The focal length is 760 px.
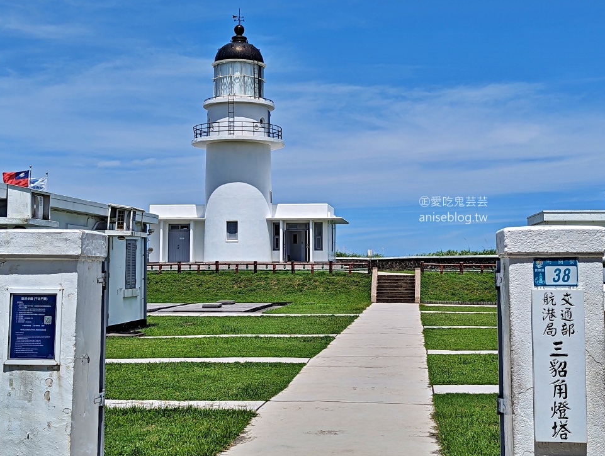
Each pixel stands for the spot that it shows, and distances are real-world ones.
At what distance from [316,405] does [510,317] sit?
454cm

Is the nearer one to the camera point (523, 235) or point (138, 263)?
point (523, 235)

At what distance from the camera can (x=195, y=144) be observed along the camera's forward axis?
4458 cm

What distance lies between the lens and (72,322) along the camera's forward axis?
18.1ft

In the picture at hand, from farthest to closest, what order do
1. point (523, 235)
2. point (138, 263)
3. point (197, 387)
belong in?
point (138, 263), point (197, 387), point (523, 235)

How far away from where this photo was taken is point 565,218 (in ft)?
66.7

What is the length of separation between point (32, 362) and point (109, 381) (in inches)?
236

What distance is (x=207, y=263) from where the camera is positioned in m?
40.7

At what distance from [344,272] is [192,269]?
8.49 m

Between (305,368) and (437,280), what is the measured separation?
2387 cm

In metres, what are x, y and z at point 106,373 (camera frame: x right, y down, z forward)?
(-3.10, 2.30, 12.01)

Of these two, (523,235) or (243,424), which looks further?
(243,424)

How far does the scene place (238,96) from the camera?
42454mm

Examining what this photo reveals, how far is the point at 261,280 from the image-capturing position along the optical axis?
36.8m

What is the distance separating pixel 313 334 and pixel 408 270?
2624 cm

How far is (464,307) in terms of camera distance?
3051 cm

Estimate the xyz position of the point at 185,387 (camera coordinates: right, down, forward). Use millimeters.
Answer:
(-1648, 2237, 10668)

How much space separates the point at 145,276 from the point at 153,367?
336 inches

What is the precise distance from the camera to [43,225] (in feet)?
52.7

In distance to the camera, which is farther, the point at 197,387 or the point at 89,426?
the point at 197,387

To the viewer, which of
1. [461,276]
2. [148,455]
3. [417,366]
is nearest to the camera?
[148,455]

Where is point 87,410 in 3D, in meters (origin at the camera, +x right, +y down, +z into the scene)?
(-1.64, 1.40, 5.79)

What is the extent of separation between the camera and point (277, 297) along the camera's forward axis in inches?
1351
